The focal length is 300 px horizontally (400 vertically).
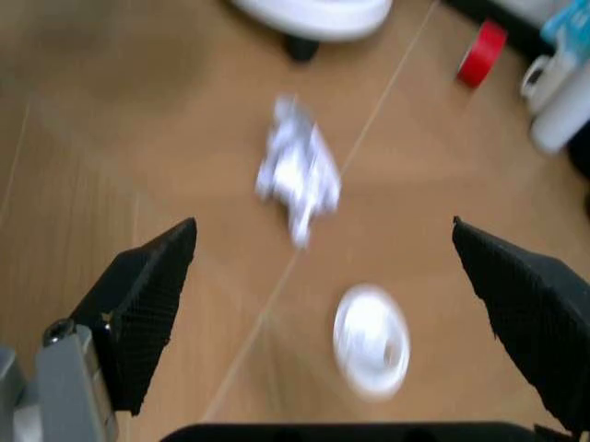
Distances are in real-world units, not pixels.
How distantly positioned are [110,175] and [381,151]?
16.80 inches

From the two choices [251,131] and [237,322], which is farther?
[251,131]

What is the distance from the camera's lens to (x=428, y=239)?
466 millimetres

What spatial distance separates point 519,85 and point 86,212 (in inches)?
35.79

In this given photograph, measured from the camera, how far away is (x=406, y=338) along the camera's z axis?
0.382 meters

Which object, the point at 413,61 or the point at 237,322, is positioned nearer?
the point at 237,322

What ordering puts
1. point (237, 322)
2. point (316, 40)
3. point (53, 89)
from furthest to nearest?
point (316, 40)
point (53, 89)
point (237, 322)

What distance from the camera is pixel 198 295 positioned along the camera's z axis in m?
0.362

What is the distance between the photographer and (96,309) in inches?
2.88

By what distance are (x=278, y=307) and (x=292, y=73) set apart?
0.352 m

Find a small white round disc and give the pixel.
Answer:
(371, 342)

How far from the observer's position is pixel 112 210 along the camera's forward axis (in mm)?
385

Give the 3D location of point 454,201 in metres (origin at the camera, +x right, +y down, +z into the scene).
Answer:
(0.278, -0.030, 0.510)

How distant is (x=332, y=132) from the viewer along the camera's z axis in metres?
0.522

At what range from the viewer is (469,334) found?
41.1cm

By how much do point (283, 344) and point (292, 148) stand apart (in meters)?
0.184

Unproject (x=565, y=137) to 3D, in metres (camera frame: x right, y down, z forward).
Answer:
(0.539, -0.129, 0.581)

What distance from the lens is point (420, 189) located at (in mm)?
507

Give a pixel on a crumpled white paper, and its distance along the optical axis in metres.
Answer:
(297, 176), 0.375 metres
